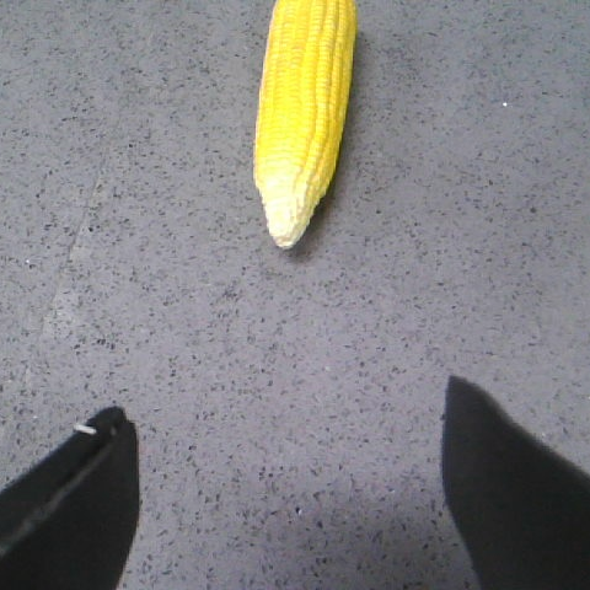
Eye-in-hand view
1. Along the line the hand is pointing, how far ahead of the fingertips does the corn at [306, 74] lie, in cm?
23.4
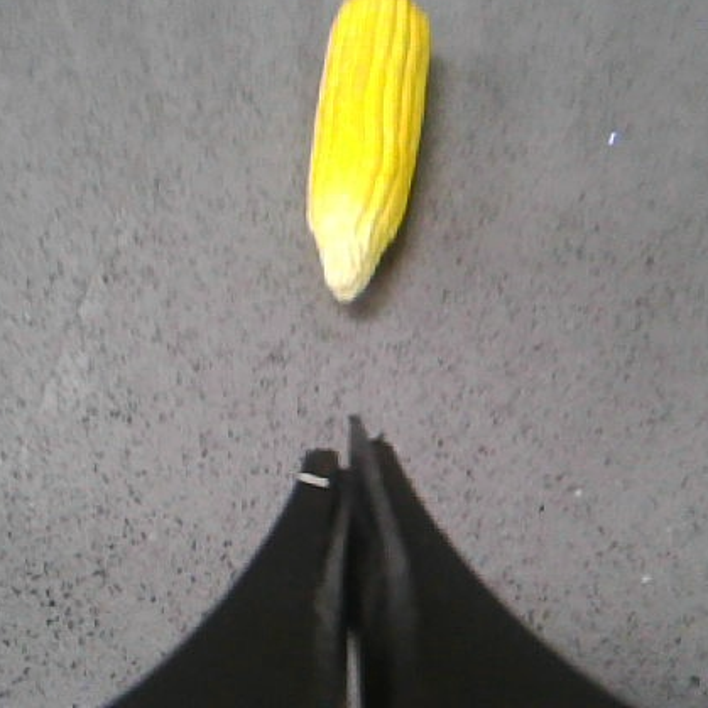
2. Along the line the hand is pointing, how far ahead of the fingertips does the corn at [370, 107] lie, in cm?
26.4
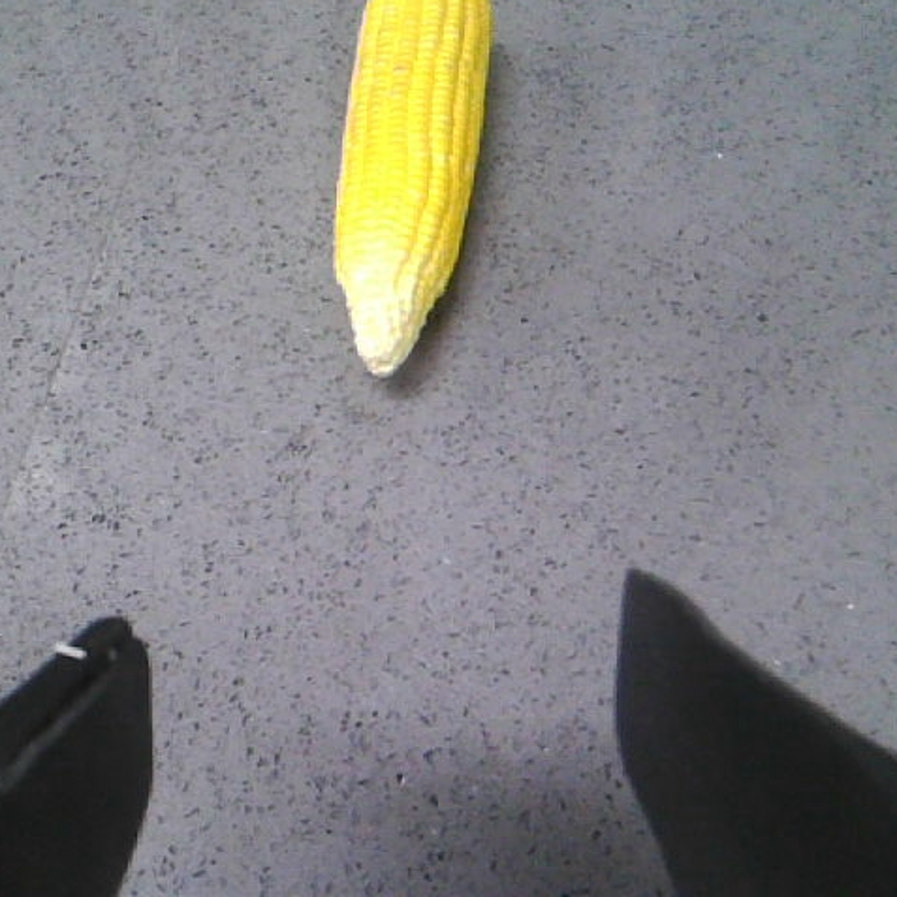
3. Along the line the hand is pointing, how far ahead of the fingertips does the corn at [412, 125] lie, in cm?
22.7
